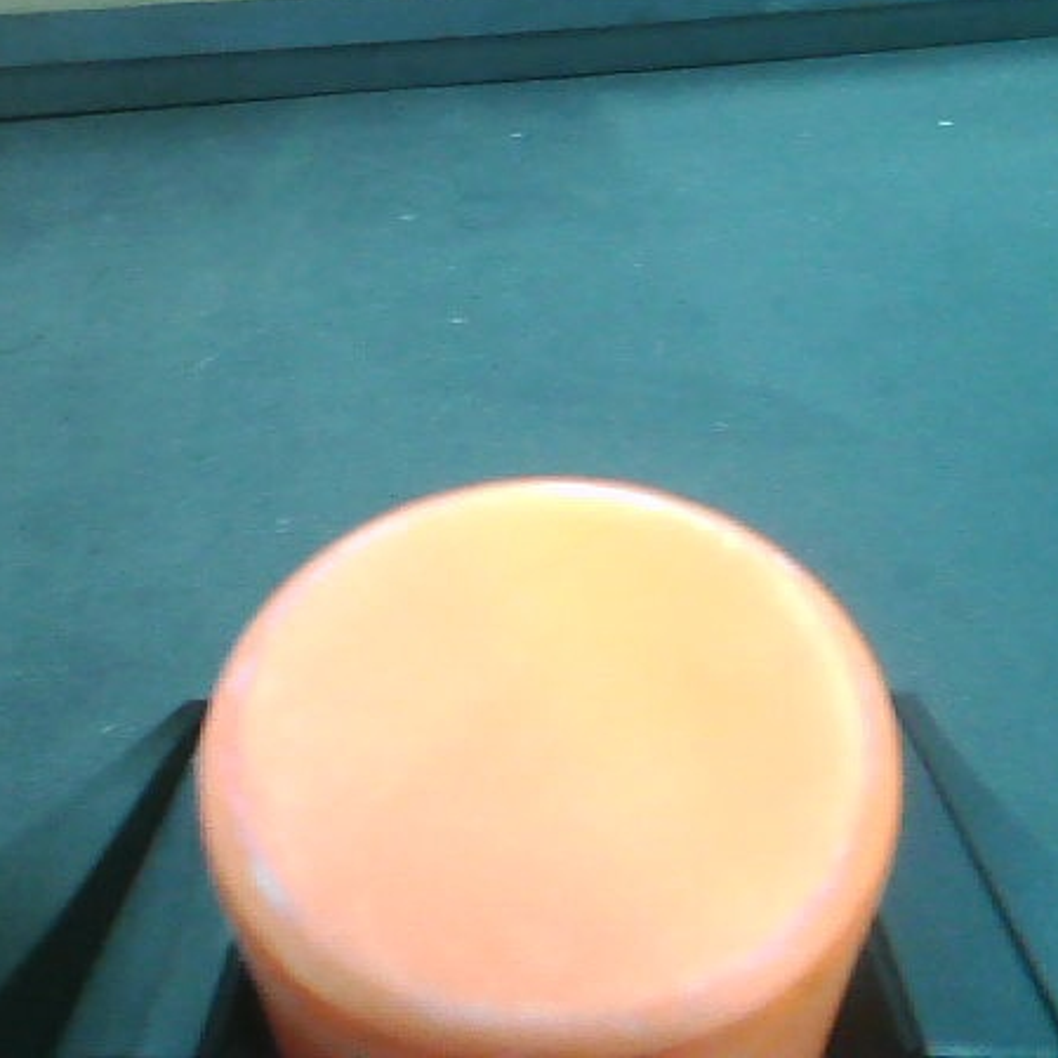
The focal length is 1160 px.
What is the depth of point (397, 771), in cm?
8.0
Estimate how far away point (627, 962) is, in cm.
6.9
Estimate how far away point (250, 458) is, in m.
0.60
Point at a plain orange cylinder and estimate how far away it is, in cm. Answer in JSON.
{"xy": [550, 769], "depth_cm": 8.0}
